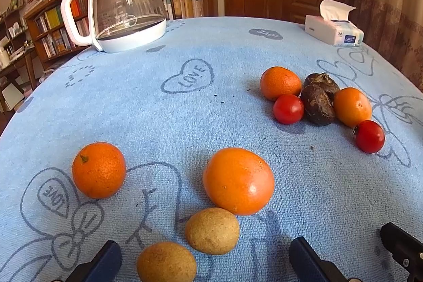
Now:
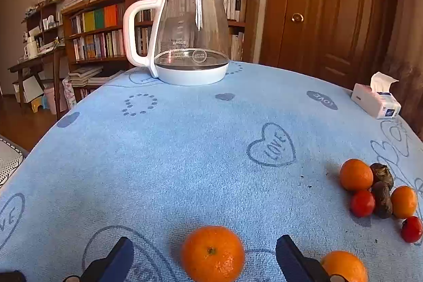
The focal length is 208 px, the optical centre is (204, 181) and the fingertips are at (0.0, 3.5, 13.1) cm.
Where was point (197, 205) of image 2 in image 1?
[105, 137]
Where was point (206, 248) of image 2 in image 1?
[81, 157]
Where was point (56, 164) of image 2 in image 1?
[13, 139]
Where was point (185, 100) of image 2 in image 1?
[117, 61]
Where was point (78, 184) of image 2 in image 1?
[26, 147]
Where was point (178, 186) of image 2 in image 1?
[94, 127]
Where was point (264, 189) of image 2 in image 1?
[169, 111]
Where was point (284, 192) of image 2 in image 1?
[190, 111]
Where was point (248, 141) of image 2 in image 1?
[165, 78]
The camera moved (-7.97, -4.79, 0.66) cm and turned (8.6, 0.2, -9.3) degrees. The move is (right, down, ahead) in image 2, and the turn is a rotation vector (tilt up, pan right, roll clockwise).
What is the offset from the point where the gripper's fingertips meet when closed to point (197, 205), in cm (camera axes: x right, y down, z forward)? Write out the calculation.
Match in image 1: (105, 137)
Lens distortion: too large to triangulate
Depth by eye ≈ 17.0 cm
Right of the camera = (x − centre x) × depth / focal length = (197 − 204) × 17.0 / 208 = -0.6 cm
Down from the camera = (y − centre y) × depth / focal length = (205 − 181) × 17.0 / 208 = 2.0 cm
Offset = (right, down, depth) − fingertips = (-0.6, 2.0, 17.0) − (0.0, 3.5, 13.1) = (-0.6, -1.5, 3.9) cm
Is that point where the fingertips would close? no
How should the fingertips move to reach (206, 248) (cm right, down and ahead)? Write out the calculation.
Match in image 1: (81, 157)
Lens distortion: too large to triangulate
Depth by eye ≈ 11.3 cm
Right of the camera = (x − centre x) × depth / focal length = (206 − 204) × 11.3 / 208 = 0.1 cm
Down from the camera = (y − centre y) × depth / focal length = (248 − 181) × 11.3 / 208 = 3.6 cm
Offset = (right, down, depth) − fingertips = (0.1, 3.6, 11.3) − (0.0, 3.5, 13.1) = (0.1, 0.1, -1.8) cm
Is that point where the fingertips would close? yes
